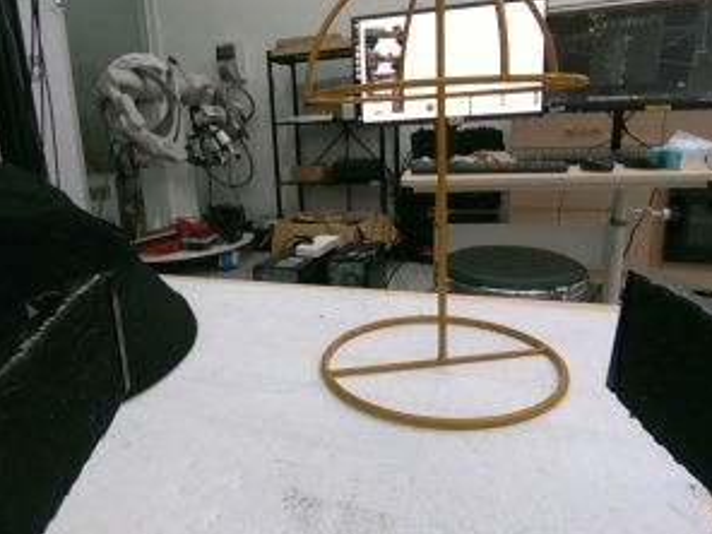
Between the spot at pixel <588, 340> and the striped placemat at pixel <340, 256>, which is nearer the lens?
not in view
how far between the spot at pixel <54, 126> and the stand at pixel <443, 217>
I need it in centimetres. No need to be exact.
roughly 209 cm
